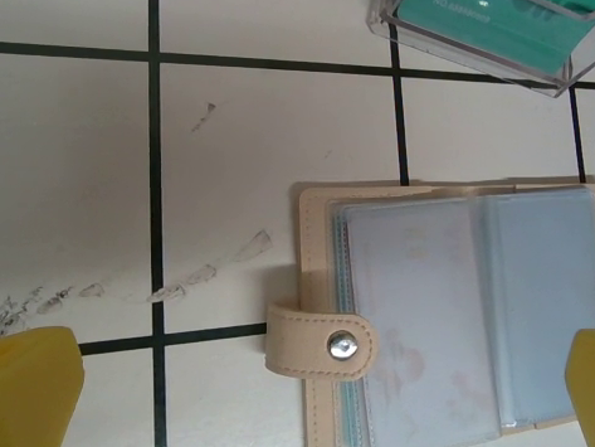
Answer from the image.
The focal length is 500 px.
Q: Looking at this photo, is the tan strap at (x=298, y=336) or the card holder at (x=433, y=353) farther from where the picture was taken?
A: the card holder
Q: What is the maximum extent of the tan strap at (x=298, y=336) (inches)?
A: 1.5 in
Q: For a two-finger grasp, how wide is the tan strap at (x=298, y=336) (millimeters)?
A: 22 mm
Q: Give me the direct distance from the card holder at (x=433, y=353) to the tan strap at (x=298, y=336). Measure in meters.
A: 0.064 m
